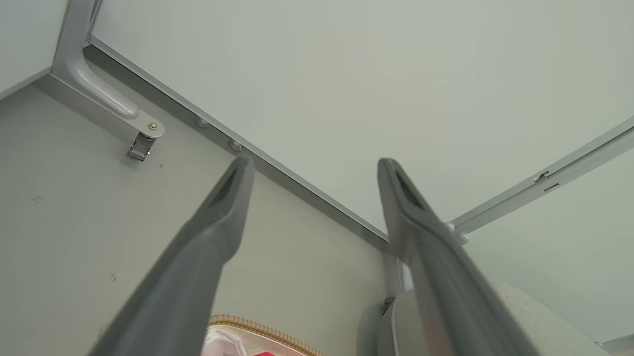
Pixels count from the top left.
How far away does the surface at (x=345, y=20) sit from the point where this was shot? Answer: 52.4 cm
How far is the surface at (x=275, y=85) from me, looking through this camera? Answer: 61.8 cm
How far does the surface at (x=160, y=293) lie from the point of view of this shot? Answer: 6.3 cm
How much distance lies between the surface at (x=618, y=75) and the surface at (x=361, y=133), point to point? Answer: 49.2 cm
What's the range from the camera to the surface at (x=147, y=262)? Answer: 51.4 cm
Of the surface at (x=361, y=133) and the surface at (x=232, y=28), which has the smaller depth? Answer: the surface at (x=232, y=28)
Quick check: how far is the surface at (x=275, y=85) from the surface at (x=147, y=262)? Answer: 39.9 cm
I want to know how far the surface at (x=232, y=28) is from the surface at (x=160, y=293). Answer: 58.3 cm
